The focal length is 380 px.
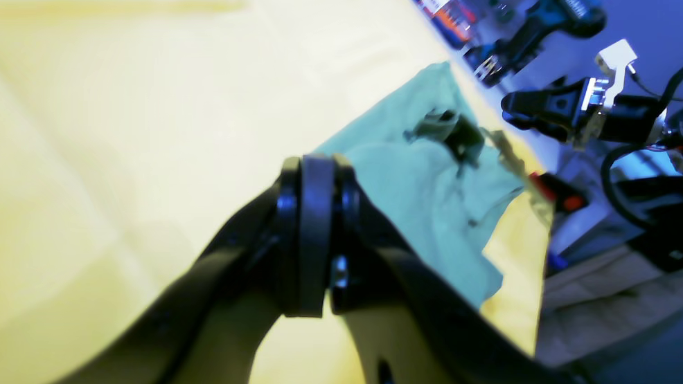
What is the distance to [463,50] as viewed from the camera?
0.786 m

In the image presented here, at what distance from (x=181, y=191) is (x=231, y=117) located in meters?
0.072

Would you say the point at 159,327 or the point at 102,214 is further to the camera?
the point at 102,214

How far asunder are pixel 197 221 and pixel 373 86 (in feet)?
0.910

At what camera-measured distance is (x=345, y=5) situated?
471mm

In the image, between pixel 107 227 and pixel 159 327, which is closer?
pixel 159 327

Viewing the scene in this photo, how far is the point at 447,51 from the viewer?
71.7cm

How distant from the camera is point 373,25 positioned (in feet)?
1.648

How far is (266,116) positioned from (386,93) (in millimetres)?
192

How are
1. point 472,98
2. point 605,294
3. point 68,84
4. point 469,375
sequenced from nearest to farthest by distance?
1. point 469,375
2. point 68,84
3. point 472,98
4. point 605,294

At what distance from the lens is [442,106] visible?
1.588ft

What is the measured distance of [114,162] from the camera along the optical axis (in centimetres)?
17.4

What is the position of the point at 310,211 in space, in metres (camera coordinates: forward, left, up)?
(0.093, 0.008, -0.005)

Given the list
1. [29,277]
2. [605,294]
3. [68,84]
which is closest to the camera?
[29,277]

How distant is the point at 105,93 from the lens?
189mm

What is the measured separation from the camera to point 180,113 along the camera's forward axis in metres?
0.217

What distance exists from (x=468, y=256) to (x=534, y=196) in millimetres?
307

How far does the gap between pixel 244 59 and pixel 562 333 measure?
1.298 metres

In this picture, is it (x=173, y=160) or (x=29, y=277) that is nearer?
(x=29, y=277)

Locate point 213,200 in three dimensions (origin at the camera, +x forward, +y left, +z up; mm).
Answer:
(201, 71, -5)

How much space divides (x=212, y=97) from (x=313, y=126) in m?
0.086

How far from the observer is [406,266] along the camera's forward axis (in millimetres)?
75

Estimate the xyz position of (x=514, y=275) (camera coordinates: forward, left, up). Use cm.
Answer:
(40.9, -18.0, -8.8)
